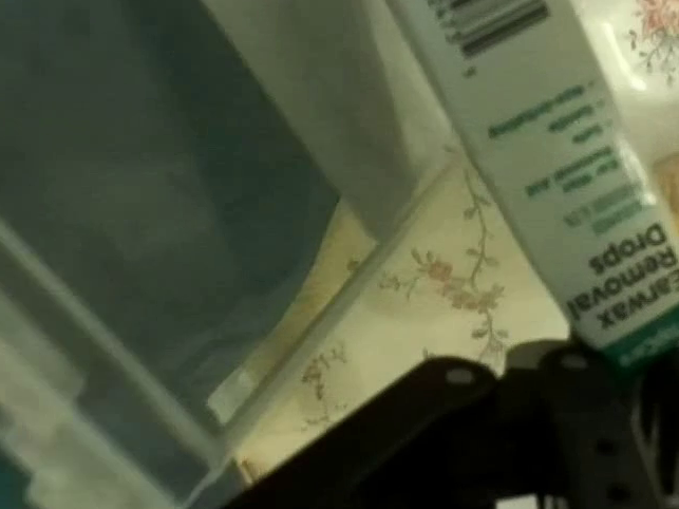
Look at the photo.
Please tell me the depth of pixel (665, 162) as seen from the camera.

It's 32.2 centimeters away.

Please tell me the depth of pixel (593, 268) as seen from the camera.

It's 12.2 centimeters away.

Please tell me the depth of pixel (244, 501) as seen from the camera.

It's 9.9 centimeters away.

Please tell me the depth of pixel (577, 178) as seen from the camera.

It's 11.9 centimeters away.

